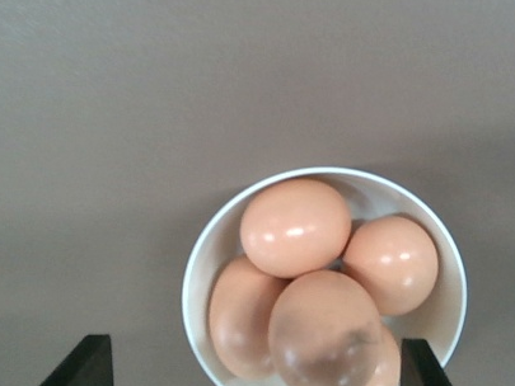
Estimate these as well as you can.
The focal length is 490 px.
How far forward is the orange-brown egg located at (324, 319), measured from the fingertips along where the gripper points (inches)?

Approximately 0.5in.

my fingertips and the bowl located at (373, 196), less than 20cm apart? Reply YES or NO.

YES.

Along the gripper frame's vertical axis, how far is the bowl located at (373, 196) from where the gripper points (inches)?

1.6in up.

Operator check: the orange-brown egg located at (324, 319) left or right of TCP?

Right.

